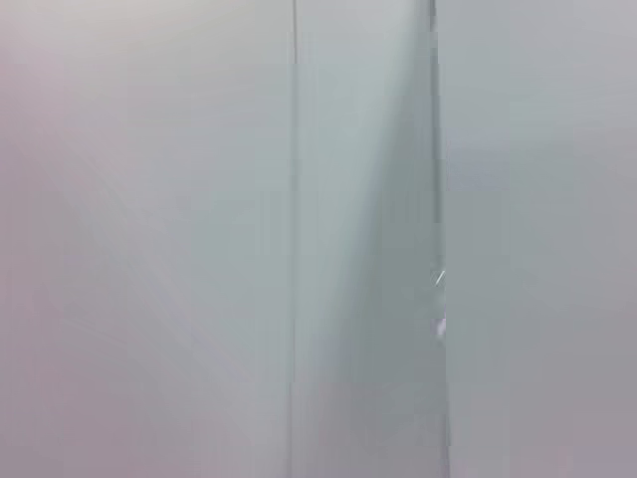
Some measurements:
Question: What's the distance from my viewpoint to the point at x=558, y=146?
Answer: 917 mm

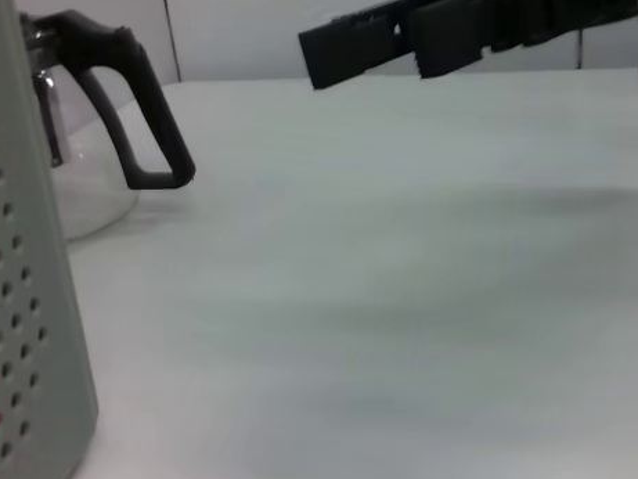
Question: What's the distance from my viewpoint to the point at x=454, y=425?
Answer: 292 mm

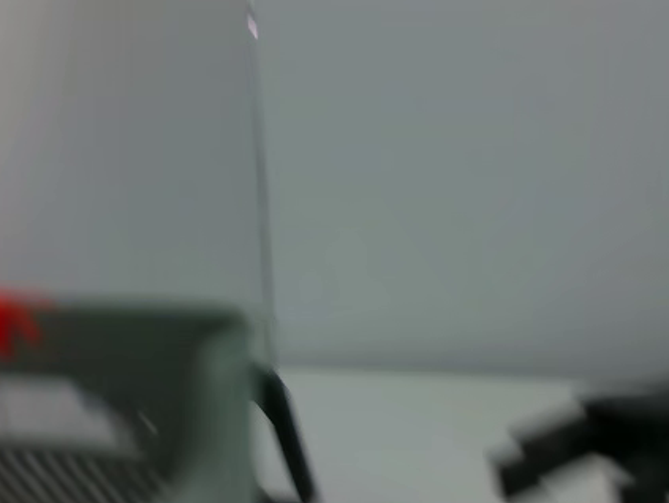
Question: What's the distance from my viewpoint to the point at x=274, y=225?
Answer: 842 mm

